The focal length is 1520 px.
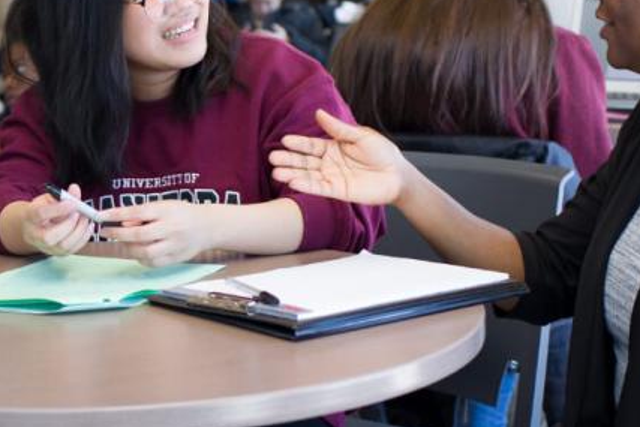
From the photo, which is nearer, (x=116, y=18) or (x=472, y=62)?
(x=116, y=18)

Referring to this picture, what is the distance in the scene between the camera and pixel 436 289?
5.28ft

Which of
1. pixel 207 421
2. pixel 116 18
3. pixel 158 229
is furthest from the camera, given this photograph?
pixel 116 18

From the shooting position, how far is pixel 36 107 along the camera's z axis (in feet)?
7.01

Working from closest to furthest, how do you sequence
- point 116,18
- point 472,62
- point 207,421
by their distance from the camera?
point 207,421, point 116,18, point 472,62

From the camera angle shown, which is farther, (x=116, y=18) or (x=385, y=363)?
(x=116, y=18)

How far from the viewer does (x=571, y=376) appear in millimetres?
1759

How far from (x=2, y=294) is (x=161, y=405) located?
0.47 meters

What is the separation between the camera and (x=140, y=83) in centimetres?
207

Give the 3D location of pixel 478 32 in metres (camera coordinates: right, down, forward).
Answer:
(0.32, -0.37, 3.09)

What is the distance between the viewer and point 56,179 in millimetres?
2084

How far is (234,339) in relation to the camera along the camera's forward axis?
4.90ft

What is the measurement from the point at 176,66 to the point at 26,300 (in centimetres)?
48

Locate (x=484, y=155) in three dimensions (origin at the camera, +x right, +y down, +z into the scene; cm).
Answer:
(31, -11, 287)

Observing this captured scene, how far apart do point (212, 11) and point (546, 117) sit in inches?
46.4

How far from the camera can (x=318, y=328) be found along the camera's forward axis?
4.87ft

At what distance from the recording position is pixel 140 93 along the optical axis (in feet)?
6.81

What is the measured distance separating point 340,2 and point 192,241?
8576 millimetres

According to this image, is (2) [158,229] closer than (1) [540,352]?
Yes

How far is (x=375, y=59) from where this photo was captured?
122 inches

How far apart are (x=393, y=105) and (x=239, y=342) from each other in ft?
5.41

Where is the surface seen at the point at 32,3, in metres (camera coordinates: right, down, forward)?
(-0.40, -0.29, 2.06)

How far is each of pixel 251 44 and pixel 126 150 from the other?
0.77 ft
